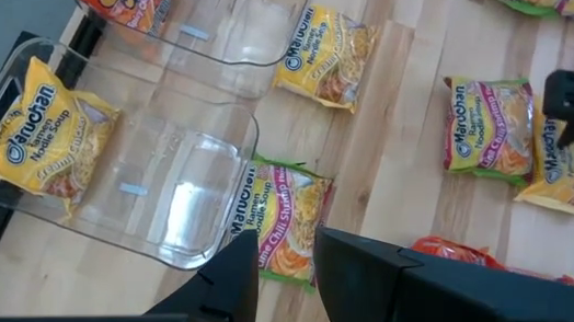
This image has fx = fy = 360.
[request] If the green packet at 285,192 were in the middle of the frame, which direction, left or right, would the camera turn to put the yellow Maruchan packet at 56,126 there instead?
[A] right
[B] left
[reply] B
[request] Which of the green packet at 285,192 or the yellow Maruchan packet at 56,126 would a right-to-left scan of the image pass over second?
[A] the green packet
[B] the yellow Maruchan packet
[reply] B
